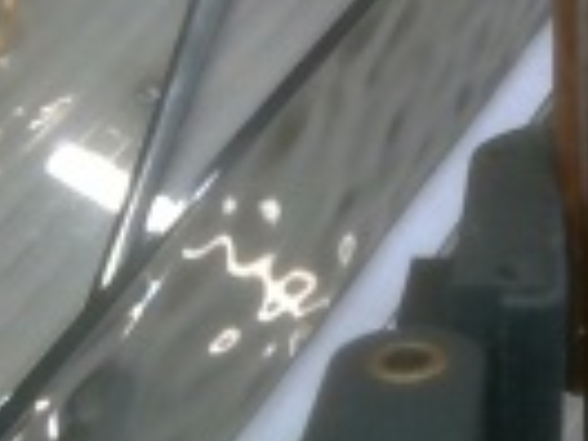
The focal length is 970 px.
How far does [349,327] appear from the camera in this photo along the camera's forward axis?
0.222 meters

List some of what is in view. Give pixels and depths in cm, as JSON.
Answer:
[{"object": "metal spoon", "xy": [180, 86], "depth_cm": 26.1}]

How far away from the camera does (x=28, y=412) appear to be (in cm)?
15.1

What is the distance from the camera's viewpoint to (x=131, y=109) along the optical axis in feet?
0.862

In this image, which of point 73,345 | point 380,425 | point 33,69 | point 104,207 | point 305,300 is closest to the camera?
point 380,425

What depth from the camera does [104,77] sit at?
0.269 m

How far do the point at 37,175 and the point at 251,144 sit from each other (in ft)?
0.361

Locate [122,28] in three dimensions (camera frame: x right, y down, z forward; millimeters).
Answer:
(-44, -52, 276)

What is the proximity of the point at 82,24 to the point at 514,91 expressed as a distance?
0.391 ft

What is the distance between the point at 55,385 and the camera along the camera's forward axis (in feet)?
0.501

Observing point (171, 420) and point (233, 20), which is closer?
point (171, 420)

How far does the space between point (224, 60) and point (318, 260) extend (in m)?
0.082

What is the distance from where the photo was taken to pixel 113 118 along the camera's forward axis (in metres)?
0.263

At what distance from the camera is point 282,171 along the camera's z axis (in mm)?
176

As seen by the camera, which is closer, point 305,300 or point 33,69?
point 305,300

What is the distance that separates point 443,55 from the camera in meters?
0.206

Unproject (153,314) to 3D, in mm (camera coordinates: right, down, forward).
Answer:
(-21, 14, 164)
